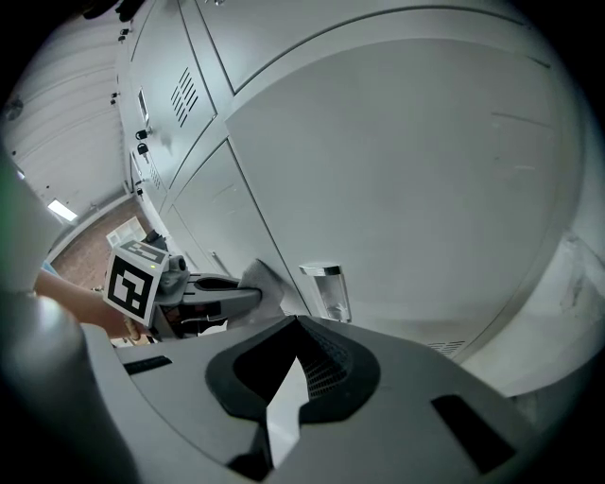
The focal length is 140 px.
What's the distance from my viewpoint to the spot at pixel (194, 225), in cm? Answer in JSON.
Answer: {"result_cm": 27.7}
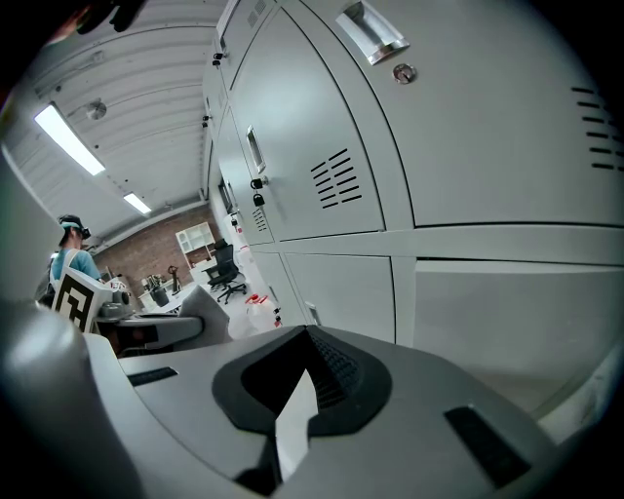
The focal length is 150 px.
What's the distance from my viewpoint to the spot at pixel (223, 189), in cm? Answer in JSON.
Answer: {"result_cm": 319.9}
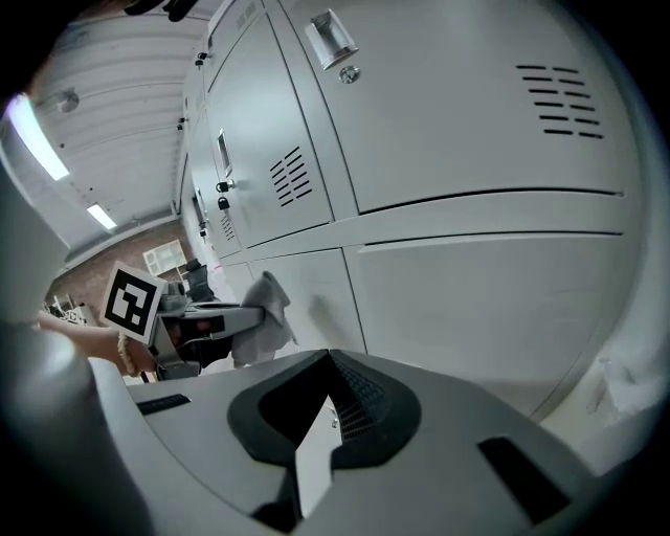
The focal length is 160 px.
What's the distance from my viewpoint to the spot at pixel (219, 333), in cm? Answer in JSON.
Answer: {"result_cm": 15.3}
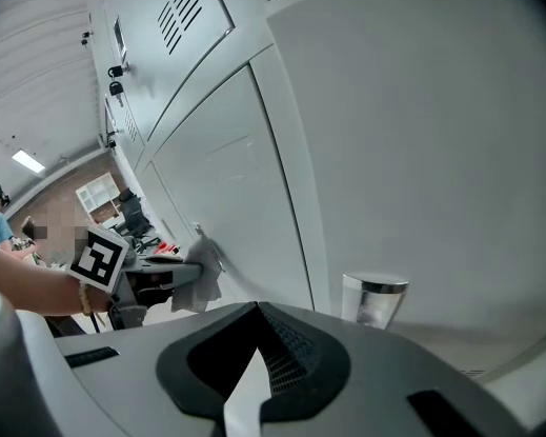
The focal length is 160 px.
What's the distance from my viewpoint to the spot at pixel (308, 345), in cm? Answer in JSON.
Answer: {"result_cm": 6.1}
